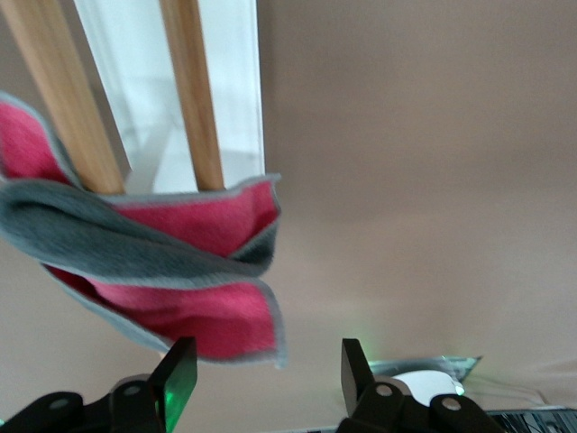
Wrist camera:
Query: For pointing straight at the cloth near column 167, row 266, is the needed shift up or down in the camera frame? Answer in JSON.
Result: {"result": "up"}
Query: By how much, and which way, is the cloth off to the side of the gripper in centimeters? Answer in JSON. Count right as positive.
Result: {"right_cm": -4.4}
